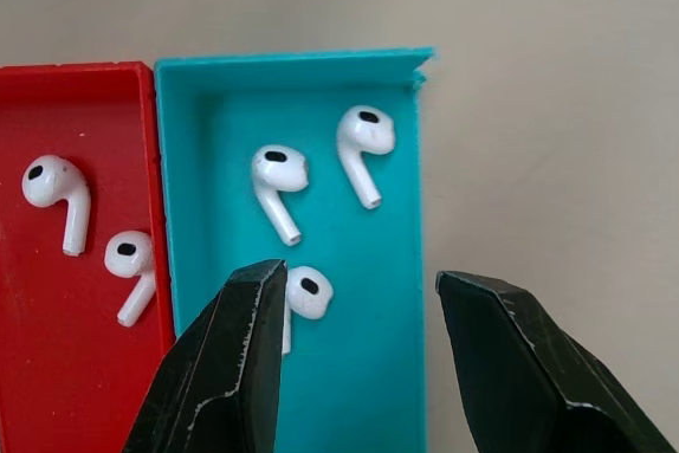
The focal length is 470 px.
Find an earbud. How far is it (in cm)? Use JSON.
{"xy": [51, 180], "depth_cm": 14.5}
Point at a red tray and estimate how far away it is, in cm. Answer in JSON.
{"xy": [72, 371], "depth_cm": 16.3}
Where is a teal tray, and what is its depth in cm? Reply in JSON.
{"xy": [220, 220], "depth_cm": 15.7}
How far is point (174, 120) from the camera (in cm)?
13.6
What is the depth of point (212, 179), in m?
0.15
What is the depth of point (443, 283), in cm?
10.7
